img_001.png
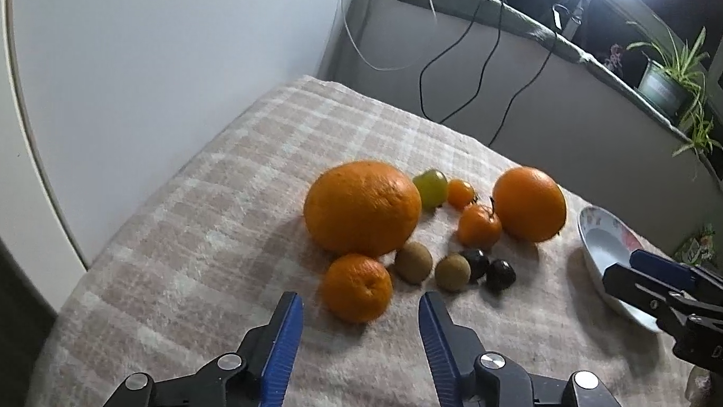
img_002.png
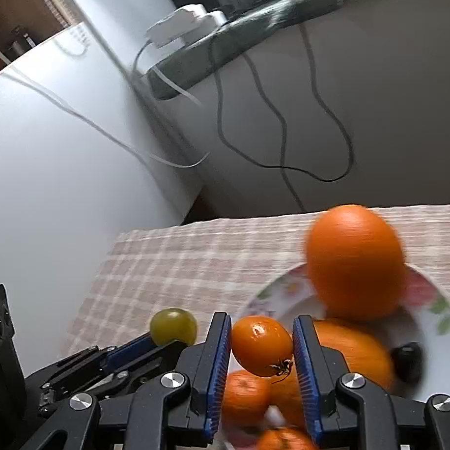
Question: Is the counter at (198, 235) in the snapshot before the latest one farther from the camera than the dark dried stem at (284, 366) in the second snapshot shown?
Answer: Yep

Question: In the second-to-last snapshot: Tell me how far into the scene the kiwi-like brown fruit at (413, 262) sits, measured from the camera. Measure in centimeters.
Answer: 22.8

